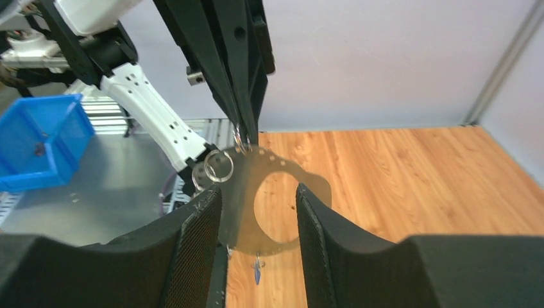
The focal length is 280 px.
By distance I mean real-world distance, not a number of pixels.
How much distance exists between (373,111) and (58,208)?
83.6cm

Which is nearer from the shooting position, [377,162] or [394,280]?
[394,280]

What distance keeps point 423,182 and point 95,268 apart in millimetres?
714

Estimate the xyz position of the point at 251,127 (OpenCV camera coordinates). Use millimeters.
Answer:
(-13, -18, 201)

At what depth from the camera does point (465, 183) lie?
637 mm

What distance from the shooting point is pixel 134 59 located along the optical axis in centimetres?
46.6

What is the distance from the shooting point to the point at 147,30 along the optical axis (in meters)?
0.643

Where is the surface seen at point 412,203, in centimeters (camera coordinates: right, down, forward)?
(31.2, 11.0, 59.9)

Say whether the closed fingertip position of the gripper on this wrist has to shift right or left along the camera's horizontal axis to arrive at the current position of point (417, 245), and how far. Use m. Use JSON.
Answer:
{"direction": "right", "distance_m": 0.025}

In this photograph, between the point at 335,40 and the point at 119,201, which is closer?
the point at 119,201

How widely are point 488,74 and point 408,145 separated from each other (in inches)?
11.94

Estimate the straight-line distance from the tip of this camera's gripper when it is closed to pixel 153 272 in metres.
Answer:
0.090

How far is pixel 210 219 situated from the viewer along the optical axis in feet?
0.383

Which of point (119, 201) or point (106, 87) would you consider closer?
point (106, 87)

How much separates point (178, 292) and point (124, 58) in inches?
18.78

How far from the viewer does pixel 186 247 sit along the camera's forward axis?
8.5 centimetres

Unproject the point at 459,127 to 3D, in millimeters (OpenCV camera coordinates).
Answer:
(550, -73, 794)

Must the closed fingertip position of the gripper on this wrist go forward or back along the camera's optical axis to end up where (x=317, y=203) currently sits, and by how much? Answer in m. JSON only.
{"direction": "back", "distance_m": 0.039}

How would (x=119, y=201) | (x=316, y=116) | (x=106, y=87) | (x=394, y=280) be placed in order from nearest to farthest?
1. (x=394, y=280)
2. (x=106, y=87)
3. (x=119, y=201)
4. (x=316, y=116)

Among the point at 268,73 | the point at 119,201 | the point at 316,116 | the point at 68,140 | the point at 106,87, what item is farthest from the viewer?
the point at 316,116

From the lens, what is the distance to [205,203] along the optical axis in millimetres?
111

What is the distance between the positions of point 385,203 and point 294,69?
39.9 cm

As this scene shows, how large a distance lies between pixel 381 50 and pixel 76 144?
80.4cm

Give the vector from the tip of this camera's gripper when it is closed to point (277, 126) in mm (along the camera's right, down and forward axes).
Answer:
(30, -98, 698)

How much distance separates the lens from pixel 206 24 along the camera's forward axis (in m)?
0.183

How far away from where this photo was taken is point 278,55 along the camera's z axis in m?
0.697

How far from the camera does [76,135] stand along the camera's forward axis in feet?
2.261
